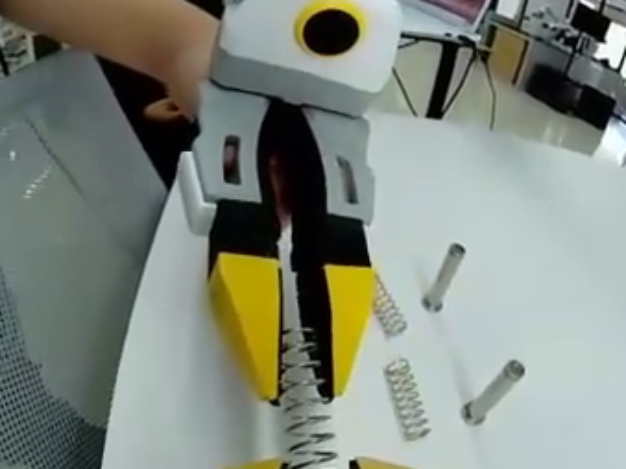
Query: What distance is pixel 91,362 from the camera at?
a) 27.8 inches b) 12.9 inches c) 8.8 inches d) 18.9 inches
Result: c)
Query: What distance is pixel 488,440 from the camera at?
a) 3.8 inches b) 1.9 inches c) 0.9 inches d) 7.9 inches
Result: d)
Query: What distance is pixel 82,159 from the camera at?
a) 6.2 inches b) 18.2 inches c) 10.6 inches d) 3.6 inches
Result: c)
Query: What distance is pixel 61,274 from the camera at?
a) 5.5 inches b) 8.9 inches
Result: b)
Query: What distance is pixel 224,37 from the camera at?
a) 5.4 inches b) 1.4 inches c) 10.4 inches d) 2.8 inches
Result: a)
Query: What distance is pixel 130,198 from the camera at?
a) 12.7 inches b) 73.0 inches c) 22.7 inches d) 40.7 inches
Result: a)
